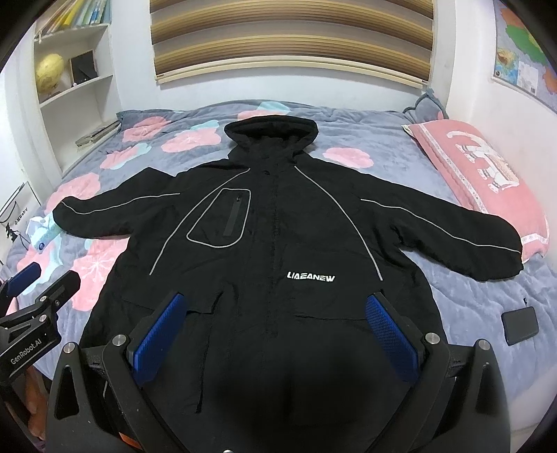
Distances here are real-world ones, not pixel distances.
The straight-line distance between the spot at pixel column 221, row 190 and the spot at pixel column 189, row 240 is 0.149 m.
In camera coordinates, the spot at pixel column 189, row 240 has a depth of 0.365 m.
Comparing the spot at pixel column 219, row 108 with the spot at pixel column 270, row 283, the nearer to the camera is the spot at pixel column 270, row 283.
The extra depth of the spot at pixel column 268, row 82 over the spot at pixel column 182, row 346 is 0.608 m.
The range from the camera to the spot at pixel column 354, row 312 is 0.269 m.
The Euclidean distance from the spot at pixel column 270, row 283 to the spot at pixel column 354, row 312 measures 0.128 m.
